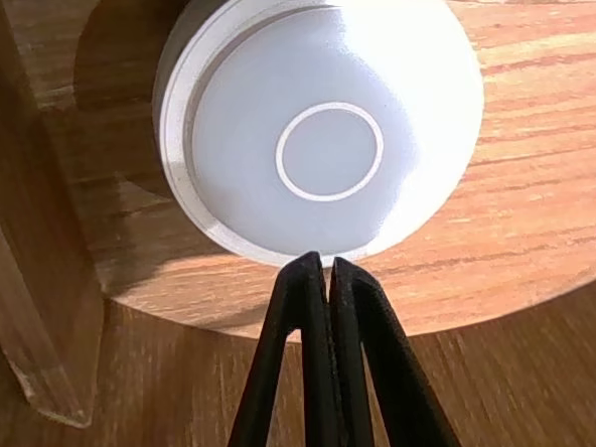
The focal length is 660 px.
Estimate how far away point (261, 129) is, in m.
0.15
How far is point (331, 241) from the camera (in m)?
0.17
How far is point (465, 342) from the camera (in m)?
0.26
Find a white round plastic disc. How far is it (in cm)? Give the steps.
Position in the image: (322, 130)
Edge pixels: (152, 100), (474, 151)
Apparent size = √((474 - 152)² + (151 - 100)²) = 326 px
Physical size ≈ 8.3 cm
Distance = focal length · physical size / apparent size = 660 · 8.3 / 326 = 16.8 cm
